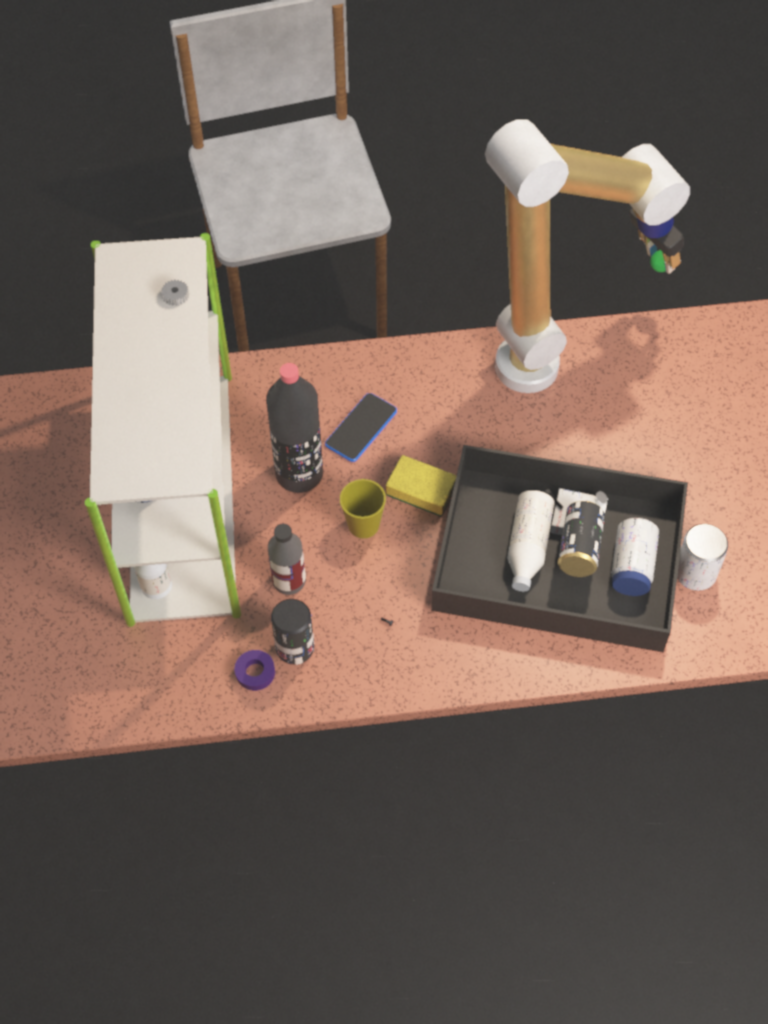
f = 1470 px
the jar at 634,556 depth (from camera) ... 2.5 meters
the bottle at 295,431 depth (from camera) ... 2.5 meters
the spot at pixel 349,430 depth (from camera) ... 2.7 meters
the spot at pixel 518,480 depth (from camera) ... 2.7 meters
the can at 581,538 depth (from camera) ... 2.5 meters
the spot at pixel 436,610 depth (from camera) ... 2.5 meters
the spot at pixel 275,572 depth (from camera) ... 2.5 meters
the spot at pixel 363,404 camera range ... 2.7 meters
